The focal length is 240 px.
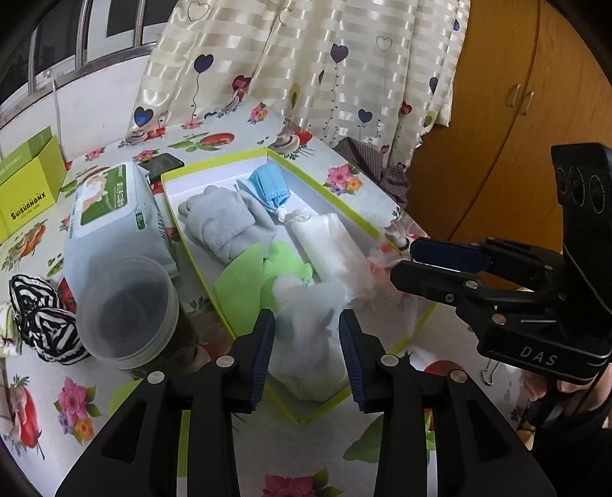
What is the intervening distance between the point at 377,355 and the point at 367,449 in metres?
0.100

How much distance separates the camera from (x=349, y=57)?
1.616ft

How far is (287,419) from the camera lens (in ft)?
0.418

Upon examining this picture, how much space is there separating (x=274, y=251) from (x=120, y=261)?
0.404 feet

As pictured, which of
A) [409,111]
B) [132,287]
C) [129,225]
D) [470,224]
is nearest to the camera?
[132,287]

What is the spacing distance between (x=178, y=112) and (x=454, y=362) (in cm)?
63.4

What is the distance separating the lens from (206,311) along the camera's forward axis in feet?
0.555

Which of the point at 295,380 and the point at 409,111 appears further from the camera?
the point at 409,111

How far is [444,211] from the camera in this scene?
0.819 m

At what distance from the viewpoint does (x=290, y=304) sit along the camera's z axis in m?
0.132

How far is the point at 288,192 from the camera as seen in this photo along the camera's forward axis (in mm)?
223

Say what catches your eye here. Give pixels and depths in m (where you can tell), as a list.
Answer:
- striped cloth (42, 317)
- grey sock (226, 222): 0.180 m
- green-rimmed white box (214, 168): 0.268 m
- yellow-green carton (27, 191)
- clear plastic tub (130, 306)
- green cloth (245, 283): 0.155 m

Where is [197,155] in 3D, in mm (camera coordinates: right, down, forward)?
(-180, -171, 341)

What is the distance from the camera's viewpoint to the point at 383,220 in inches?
10.86

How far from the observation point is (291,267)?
0.197 m

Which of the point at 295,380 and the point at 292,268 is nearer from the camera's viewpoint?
the point at 295,380

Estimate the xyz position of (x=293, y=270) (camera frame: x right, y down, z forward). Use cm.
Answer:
(-0.9, 1.1, 19.6)

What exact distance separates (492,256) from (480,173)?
78.8 cm
